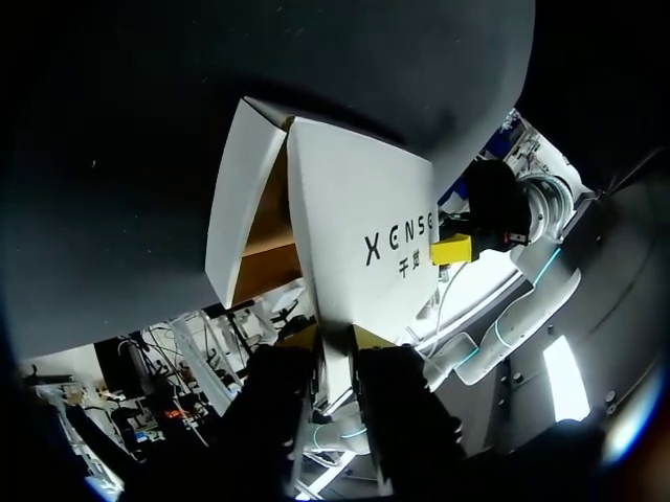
Estimate how far from the lens the printed lid seen at (356,209) is.
11 cm
Is the spot at pixel (296,295) less than 500 cm out from the lens?
yes
Would the spot at pixel (278,322) be more than 500 cm from the camera in this shot?
no
